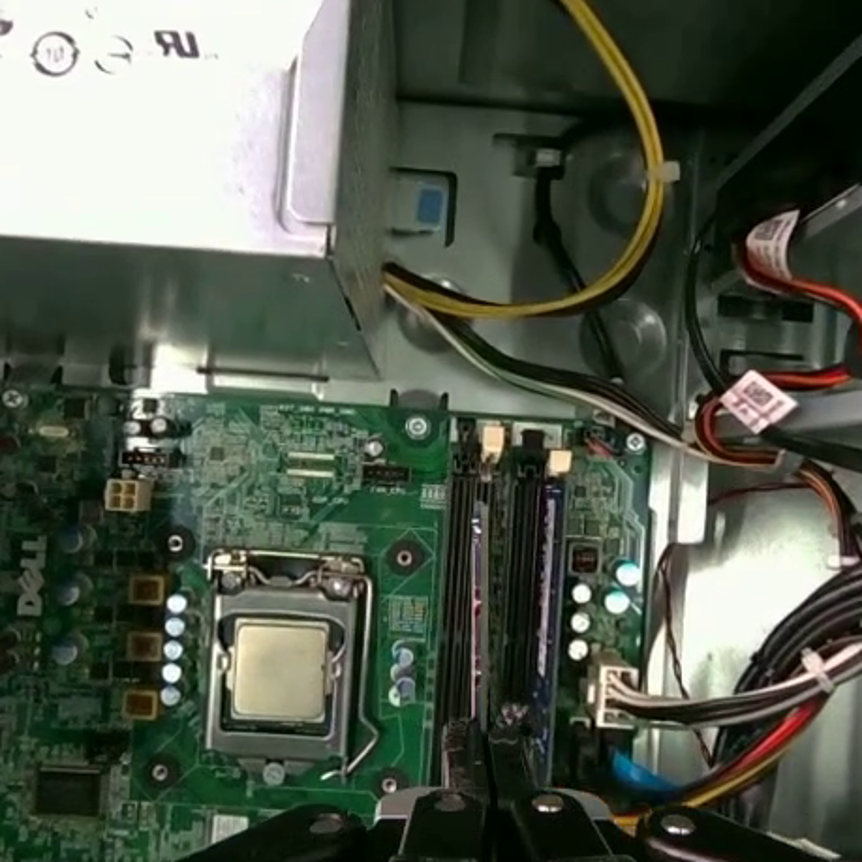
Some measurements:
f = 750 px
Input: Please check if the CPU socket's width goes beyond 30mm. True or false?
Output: true
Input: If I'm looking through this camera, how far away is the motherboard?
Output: 238mm
